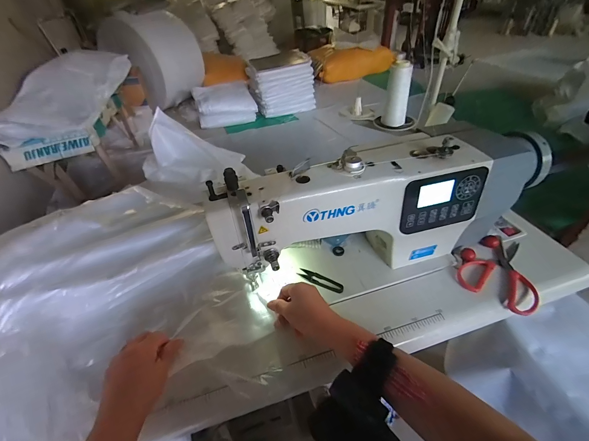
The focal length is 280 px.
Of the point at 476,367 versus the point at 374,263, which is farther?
the point at 476,367

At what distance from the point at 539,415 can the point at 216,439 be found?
88.5cm

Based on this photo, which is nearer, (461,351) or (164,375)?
(164,375)

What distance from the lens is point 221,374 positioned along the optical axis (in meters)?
0.424

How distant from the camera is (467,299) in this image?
519 millimetres

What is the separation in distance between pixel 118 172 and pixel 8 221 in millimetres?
666

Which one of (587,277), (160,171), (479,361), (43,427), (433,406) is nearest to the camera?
(433,406)

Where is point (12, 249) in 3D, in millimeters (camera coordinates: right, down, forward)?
(-539, 55, 537)

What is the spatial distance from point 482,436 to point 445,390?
0.048 meters

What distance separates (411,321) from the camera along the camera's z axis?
0.491 metres

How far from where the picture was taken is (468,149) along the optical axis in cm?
47.7

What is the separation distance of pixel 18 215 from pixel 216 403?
200.3 cm

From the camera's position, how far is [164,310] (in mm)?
526

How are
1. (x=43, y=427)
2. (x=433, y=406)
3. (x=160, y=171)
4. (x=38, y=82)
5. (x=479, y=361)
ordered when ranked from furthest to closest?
(x=38, y=82), (x=160, y=171), (x=479, y=361), (x=43, y=427), (x=433, y=406)

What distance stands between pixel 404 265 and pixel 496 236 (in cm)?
22.2

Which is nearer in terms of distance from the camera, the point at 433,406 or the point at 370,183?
the point at 433,406

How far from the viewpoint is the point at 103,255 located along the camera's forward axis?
565 millimetres

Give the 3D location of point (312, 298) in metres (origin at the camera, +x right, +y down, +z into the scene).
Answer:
(0.029, 0.126, 0.451)

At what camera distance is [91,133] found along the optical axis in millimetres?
1754

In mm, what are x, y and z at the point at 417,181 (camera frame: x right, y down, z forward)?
(192, -61, 437)

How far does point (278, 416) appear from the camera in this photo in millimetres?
1016

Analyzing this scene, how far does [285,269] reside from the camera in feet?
1.923

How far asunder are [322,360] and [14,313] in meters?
0.522
